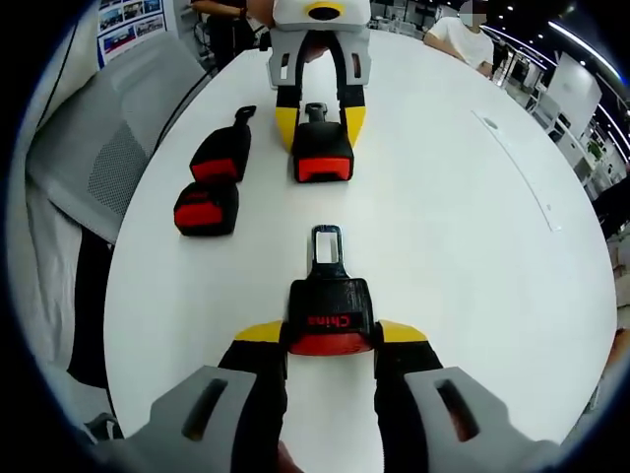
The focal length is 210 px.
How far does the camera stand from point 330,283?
0.412 ft

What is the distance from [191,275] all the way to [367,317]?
0.133 metres

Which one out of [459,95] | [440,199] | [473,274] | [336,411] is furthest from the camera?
[459,95]

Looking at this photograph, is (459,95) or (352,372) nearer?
(352,372)

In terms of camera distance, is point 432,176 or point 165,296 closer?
point 165,296

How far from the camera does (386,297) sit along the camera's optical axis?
0.139m

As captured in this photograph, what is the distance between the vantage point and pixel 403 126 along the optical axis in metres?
0.249

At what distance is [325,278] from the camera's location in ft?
0.438

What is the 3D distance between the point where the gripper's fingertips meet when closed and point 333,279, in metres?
0.035

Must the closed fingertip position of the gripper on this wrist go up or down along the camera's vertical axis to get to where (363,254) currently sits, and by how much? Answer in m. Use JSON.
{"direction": "up", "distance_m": 0.047}

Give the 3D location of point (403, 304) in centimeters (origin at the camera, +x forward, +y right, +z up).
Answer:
(13.6, 6.0, -5.0)

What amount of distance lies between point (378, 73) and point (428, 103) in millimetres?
143

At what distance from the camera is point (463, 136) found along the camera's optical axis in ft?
0.853

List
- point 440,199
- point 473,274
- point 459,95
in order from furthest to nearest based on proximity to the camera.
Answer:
point 459,95
point 440,199
point 473,274

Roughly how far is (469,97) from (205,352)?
2.278ft

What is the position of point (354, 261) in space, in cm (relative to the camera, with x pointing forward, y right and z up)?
(15.2, 2.5, -1.9)

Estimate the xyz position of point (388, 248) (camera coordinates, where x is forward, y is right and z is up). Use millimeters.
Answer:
(158, 53, -10)

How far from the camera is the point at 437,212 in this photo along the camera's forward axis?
0.585 ft

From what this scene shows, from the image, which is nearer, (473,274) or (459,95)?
(473,274)

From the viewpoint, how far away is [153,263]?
0.464ft

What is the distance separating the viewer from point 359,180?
19.1 centimetres

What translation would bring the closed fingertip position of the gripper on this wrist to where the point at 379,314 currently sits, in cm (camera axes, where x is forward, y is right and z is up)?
(0.8, 3.7, 0.7)

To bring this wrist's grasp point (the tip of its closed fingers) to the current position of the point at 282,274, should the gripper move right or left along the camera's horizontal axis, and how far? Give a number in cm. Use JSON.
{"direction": "left", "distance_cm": 3.1}

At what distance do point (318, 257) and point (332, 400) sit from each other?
3.95 inches

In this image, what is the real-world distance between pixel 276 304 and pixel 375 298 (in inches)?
2.72

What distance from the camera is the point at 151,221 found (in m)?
0.162

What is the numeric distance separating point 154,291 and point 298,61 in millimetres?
243
